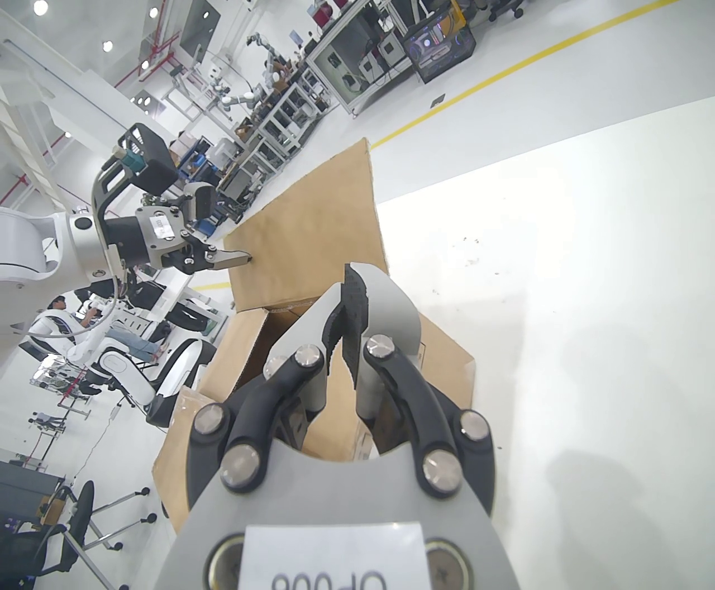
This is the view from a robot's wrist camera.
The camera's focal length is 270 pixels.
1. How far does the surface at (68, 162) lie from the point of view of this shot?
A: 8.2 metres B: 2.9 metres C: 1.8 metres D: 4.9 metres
D: 4.9 metres
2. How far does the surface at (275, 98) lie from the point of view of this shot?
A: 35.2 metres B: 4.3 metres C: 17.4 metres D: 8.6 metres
B: 4.3 metres
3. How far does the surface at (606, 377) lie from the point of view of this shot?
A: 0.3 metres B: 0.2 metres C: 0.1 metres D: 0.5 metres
B: 0.2 metres
